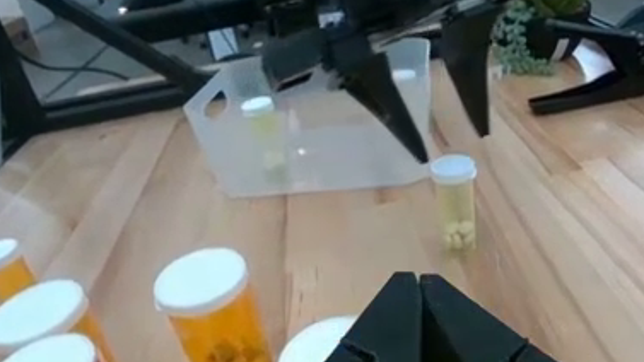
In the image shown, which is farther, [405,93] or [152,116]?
[152,116]

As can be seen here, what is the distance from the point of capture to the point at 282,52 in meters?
0.313

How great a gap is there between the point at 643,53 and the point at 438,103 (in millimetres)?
200

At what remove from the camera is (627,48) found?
1.630ft

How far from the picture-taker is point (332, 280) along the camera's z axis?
1.167ft

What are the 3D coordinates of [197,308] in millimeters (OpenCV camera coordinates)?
(-56, 58, 256)

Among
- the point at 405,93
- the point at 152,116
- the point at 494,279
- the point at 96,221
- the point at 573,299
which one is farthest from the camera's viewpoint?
the point at 152,116

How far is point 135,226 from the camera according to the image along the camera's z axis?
0.472m

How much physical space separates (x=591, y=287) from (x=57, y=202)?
47.1cm

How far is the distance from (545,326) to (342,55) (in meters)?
0.187

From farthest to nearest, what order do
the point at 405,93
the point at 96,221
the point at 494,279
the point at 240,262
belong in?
the point at 96,221 → the point at 405,93 → the point at 494,279 → the point at 240,262

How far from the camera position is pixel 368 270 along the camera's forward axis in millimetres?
357

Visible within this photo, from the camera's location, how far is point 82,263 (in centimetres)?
43.3

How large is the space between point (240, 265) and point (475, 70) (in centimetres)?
18.7

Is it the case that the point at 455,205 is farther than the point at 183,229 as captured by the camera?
No

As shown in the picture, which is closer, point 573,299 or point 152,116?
point 573,299

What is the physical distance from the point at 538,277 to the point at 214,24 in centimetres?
88.1

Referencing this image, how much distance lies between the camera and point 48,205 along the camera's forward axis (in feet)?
1.766

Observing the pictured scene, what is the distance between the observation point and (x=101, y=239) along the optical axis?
46.3cm

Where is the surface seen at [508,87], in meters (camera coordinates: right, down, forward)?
(0.201, -0.100, 0.582)

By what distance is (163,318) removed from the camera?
0.356m

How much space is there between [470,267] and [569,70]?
14.11 inches

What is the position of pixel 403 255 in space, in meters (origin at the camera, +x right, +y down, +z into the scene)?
(0.055, 0.050, 0.364)
